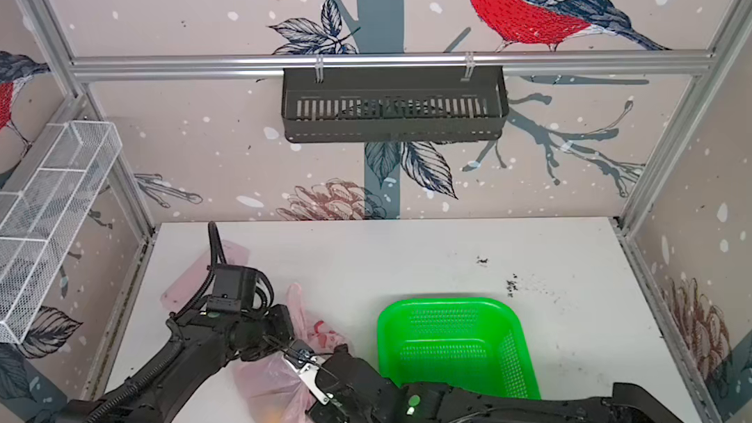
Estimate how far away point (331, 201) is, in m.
1.257
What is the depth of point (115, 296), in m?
1.180
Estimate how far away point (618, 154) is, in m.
1.147
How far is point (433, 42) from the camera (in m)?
0.974
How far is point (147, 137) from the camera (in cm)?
111.2
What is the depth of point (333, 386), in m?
0.596
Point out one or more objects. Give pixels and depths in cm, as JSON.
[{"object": "aluminium horizontal frame bar", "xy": [311, 62], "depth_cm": 94.0}]
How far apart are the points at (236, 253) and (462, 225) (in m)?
0.555
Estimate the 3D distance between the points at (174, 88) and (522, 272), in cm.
84.7
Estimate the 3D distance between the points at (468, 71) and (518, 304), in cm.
49.7
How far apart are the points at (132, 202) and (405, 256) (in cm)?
66.6
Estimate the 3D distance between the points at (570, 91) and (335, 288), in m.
0.641
